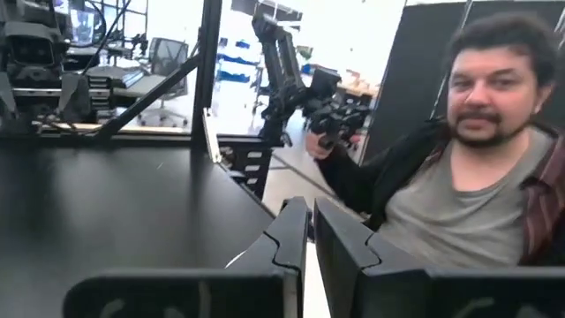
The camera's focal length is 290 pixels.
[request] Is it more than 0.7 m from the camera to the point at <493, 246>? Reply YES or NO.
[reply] NO
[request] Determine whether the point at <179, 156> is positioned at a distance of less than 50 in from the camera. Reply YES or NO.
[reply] YES
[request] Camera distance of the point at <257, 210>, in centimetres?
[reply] 50.1 cm
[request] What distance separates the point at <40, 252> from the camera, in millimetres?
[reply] 316 mm
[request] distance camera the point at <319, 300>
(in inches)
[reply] 12.9 in
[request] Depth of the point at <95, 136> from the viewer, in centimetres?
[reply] 64.3 cm
